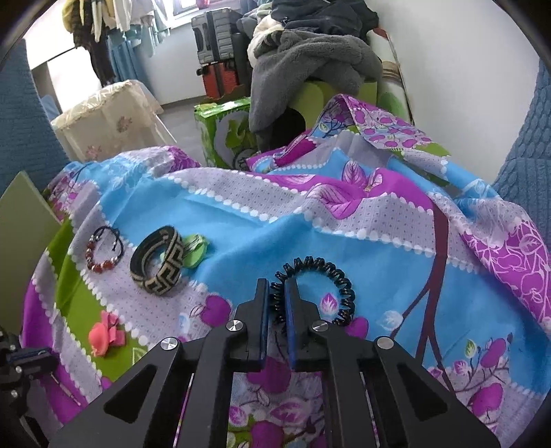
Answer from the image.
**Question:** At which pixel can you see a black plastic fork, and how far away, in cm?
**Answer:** This photo doesn't show any black plastic fork.

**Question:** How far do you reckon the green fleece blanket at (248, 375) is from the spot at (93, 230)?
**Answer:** This image doesn't seem to have a green fleece blanket in it.

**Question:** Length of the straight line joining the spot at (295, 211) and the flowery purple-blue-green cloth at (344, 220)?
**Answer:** Around 3.5 centimeters.

